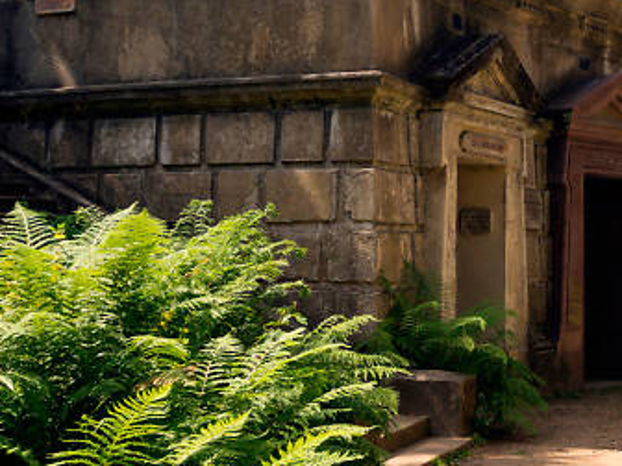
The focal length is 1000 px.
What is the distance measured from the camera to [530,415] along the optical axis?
9217 millimetres

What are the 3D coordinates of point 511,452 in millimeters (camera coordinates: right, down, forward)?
(1534, 1671, 7548)

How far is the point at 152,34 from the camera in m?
9.21

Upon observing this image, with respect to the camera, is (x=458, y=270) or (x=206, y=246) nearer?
(x=206, y=246)

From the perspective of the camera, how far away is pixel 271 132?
8.54 m

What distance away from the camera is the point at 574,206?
34.7 ft

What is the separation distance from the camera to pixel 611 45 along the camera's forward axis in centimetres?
1169

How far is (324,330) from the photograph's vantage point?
249 inches

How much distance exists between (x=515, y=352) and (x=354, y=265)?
242 cm

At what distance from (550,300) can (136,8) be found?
5.17m

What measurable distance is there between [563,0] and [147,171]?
5.00 m

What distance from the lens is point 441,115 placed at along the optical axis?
8685 millimetres

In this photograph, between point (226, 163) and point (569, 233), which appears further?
point (569, 233)

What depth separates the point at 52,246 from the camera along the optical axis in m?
4.96

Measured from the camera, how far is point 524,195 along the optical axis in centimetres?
1006

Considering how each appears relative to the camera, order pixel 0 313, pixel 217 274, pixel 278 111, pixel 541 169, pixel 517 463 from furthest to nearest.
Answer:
1. pixel 541 169
2. pixel 278 111
3. pixel 517 463
4. pixel 217 274
5. pixel 0 313

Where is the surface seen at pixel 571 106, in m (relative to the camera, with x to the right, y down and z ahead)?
(2.76, -1.35, 10.32)

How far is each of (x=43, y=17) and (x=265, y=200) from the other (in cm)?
308

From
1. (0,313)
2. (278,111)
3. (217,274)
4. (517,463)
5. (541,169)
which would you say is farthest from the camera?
(541,169)

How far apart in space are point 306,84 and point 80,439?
15.9 feet

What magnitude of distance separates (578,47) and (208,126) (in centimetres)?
475

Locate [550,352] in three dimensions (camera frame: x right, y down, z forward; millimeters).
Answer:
(2528, 1260, 10354)

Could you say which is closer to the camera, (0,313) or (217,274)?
(0,313)
